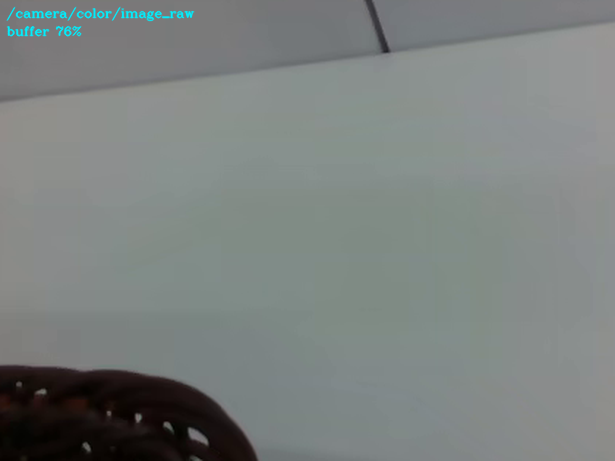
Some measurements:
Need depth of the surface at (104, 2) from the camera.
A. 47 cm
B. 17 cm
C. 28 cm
A
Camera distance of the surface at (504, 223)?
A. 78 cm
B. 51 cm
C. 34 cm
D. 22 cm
C
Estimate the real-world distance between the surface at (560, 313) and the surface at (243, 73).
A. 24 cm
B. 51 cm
A
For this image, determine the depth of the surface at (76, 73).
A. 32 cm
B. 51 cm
B
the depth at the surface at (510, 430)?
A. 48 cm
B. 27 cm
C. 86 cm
B
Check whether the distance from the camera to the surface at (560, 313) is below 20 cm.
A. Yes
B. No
B
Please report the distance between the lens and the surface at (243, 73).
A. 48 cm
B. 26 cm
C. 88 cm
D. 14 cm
A
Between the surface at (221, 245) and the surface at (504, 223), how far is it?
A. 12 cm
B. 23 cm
A
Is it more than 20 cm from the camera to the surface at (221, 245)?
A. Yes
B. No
A
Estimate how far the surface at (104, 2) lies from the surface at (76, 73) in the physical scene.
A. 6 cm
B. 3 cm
A
